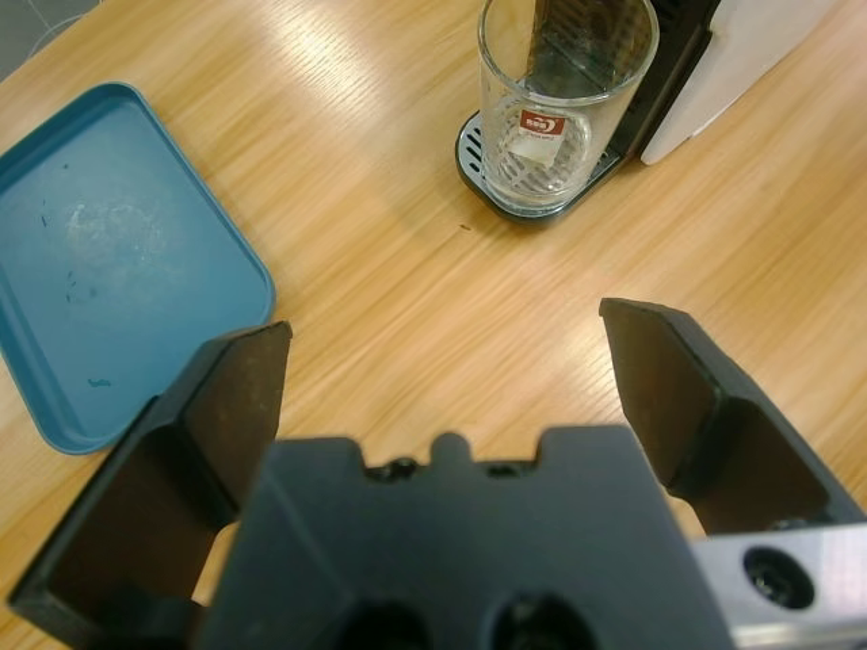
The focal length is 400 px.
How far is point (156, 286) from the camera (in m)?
0.27
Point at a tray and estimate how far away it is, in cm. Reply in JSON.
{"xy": [128, 267], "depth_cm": 27.0}
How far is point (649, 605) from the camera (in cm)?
3.9
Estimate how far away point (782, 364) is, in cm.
23.6
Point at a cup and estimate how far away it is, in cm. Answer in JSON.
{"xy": [564, 61], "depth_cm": 22.1}
